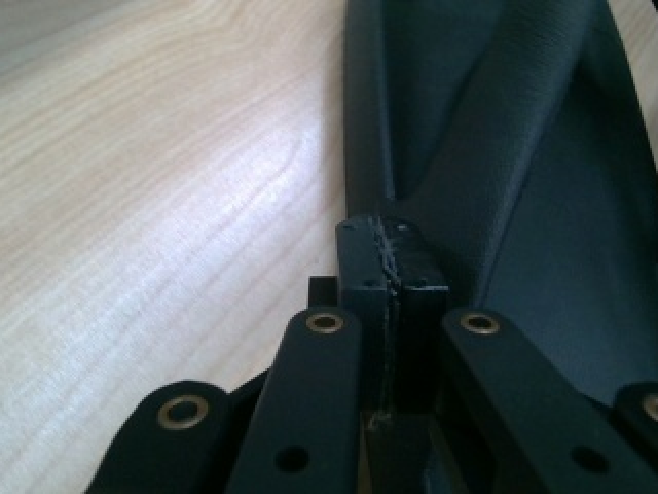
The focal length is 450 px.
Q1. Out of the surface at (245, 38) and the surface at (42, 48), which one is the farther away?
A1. the surface at (245, 38)

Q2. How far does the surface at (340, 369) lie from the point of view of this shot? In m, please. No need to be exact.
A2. 0.06m

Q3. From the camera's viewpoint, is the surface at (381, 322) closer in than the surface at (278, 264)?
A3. yep

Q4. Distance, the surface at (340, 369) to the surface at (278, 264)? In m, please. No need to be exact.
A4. 0.07m

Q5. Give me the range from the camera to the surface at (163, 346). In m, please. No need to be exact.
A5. 0.11m

